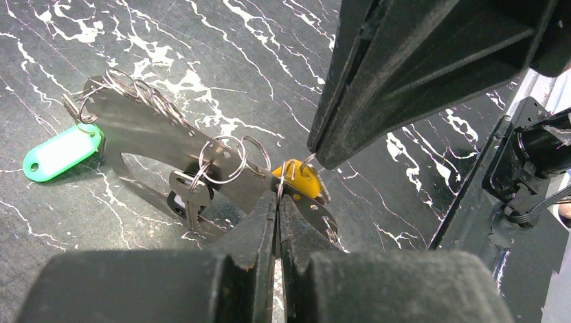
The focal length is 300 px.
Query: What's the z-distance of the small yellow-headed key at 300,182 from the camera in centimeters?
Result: 14.1cm.
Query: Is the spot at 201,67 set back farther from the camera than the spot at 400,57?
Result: Yes.
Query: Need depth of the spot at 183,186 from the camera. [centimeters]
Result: 15.2cm.
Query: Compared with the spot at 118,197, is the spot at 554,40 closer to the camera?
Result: Yes.
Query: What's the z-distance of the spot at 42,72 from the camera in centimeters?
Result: 20.1cm.
